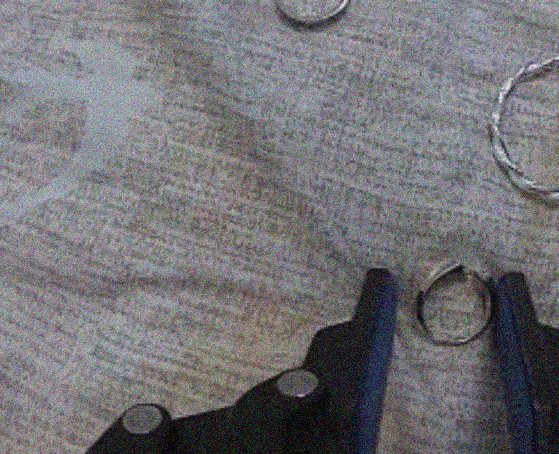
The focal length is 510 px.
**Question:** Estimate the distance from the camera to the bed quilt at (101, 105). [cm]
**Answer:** 12.3

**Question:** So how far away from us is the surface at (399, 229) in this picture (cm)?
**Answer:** 10.7

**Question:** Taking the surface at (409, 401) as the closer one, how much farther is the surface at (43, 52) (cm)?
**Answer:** 3.1

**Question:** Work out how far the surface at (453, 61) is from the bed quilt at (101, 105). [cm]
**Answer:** 8.9

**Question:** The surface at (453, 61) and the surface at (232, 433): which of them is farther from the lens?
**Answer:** surface at (453, 61)

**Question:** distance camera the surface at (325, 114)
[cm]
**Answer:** 11.5

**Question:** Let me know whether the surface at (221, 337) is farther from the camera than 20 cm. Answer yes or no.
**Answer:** no

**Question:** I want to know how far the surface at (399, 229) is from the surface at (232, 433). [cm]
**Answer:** 5.7

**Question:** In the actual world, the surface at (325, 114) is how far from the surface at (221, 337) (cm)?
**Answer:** 5.4

